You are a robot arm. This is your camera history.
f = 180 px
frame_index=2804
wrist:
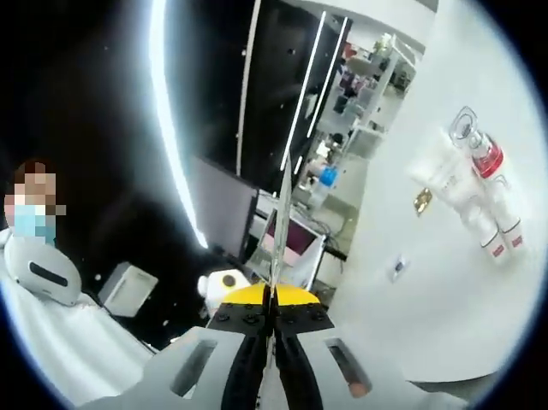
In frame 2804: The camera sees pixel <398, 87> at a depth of 6.5 feet.
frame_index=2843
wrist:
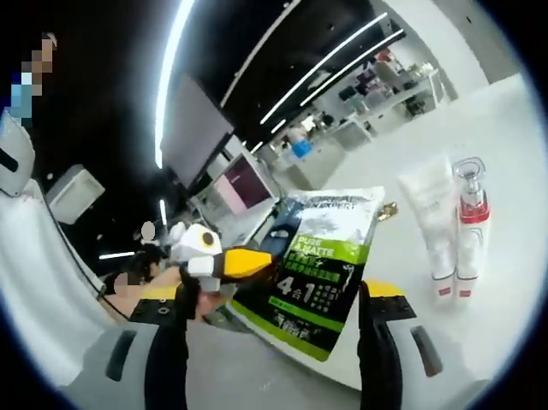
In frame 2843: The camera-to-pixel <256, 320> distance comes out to 0.5 feet.
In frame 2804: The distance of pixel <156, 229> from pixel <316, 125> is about 14.4 feet.
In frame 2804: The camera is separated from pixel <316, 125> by 14.5 feet.
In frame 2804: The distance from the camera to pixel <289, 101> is 12.8 feet.
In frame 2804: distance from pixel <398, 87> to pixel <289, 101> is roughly 8.6 feet
